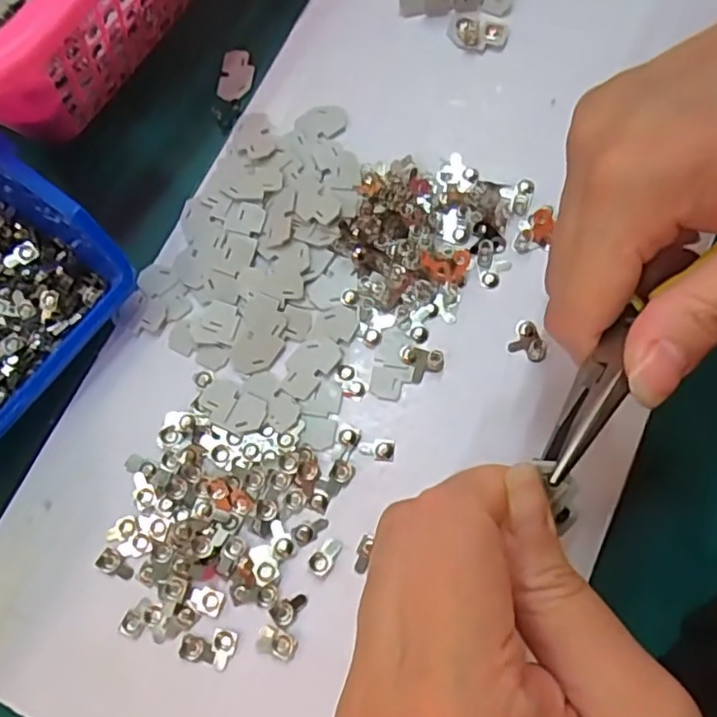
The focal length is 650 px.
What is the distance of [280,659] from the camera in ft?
0.738

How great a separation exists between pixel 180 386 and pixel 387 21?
192 millimetres

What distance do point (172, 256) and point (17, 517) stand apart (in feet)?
0.388

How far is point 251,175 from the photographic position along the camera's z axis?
275 mm

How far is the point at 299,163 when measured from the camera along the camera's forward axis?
279 mm

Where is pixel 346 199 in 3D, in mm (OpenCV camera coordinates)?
(-5, -66, 269)

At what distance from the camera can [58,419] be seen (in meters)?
0.259

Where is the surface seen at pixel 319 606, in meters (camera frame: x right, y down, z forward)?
(-0.014, 0.088, 0.230)

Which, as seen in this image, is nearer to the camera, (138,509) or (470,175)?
(138,509)

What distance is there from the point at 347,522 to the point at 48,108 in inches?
8.42

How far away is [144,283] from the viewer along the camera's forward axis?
27.0cm

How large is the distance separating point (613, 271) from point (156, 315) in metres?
0.177

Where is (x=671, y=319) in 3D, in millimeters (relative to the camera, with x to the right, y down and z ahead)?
(78, -10, 161)

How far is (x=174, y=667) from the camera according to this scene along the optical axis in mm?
227

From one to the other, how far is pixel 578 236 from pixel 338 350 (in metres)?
0.111

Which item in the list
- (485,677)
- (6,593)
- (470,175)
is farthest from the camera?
(470,175)

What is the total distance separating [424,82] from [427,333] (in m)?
0.121

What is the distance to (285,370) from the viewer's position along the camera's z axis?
25.6 centimetres

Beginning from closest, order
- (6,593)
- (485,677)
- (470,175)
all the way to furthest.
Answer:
(485,677) < (6,593) < (470,175)

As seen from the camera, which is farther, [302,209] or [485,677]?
[302,209]

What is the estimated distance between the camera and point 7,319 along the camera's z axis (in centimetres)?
27.0

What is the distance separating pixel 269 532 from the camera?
23.8cm

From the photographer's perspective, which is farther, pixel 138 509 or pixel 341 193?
pixel 341 193
